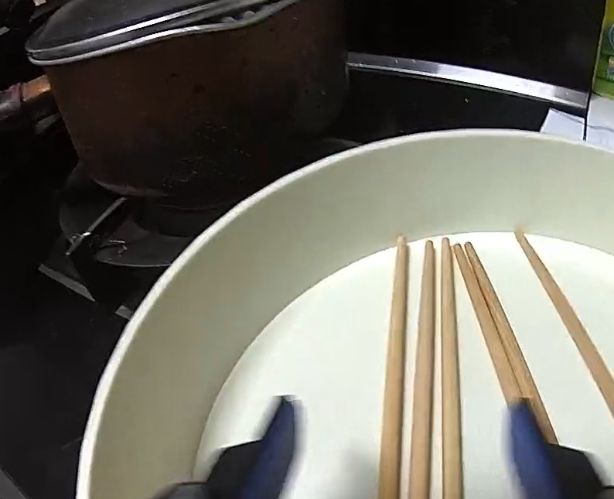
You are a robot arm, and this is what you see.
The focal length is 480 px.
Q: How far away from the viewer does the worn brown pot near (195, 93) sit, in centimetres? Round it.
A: 21
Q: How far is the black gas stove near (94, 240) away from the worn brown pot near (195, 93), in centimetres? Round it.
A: 10
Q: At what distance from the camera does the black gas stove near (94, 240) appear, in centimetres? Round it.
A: 24
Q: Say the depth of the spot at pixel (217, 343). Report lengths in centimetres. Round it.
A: 19
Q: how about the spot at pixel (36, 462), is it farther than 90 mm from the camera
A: Yes
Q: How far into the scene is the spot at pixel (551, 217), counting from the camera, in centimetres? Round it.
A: 22
